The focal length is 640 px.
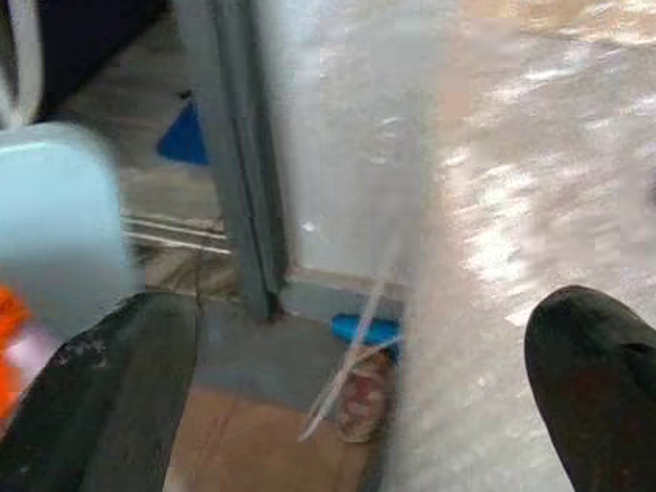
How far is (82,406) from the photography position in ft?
0.211

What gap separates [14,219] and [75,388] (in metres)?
0.305

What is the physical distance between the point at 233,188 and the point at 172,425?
31.12 inches

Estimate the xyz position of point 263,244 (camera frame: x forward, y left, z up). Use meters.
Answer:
(0.919, 0.094, 0.001)

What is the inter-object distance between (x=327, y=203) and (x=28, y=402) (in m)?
0.820

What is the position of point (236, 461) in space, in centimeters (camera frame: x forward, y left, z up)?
(86.6, 12.9, -30.4)

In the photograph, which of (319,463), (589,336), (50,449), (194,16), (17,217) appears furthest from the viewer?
(319,463)

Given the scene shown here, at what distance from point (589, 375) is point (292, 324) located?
924 mm

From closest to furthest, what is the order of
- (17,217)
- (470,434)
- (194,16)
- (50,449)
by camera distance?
(50,449)
(470,434)
(17,217)
(194,16)

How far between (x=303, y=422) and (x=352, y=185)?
34.1 centimetres

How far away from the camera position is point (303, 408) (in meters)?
0.900

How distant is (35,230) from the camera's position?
0.343 m

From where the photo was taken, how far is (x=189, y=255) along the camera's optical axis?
3.653ft

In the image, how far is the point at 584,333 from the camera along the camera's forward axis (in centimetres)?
8.5

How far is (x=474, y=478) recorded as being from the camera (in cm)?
19.5

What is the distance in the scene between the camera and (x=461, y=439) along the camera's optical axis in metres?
0.192

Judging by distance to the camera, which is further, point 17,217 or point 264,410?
point 264,410

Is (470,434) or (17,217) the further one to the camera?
(17,217)

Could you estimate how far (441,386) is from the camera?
19.2 cm

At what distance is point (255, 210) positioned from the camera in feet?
2.907

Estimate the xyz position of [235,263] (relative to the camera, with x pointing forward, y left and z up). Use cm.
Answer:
(95.1, 14.0, -2.7)

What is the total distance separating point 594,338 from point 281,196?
827mm

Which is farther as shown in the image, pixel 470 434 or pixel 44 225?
pixel 44 225
